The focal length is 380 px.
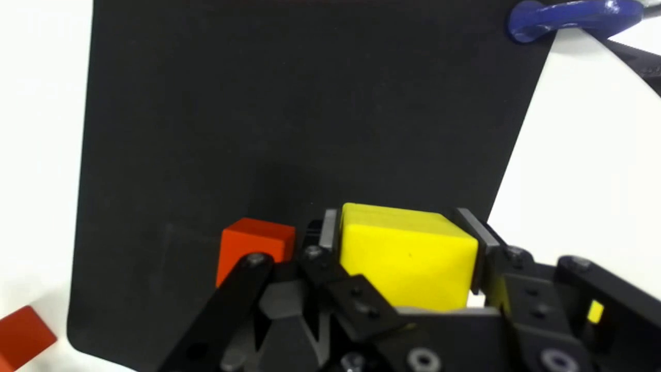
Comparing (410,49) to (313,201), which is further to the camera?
(313,201)

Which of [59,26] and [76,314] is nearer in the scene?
[59,26]

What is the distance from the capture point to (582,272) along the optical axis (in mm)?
116

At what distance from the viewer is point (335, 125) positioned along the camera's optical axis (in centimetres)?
32.0

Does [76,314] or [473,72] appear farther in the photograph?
[76,314]

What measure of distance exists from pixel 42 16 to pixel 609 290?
438mm

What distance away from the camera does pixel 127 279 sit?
1.224 feet

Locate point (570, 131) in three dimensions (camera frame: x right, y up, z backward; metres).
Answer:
(0.190, 0.044, -0.302)

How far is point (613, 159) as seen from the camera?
11.93 inches

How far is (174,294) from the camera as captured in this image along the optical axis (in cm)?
36.9

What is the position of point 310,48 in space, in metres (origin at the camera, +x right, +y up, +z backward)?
(-0.018, 0.114, -0.310)

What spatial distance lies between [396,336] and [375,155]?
24.9 cm

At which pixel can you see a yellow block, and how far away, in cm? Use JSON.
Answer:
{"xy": [407, 259], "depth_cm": 14.1}

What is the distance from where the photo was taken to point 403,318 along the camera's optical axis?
0.287ft

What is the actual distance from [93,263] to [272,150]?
0.715 feet

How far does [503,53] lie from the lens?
29.5cm

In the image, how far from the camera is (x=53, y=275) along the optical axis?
384 millimetres

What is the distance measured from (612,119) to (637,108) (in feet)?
0.061

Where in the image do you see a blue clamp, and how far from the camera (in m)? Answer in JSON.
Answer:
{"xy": [573, 18], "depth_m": 0.251}
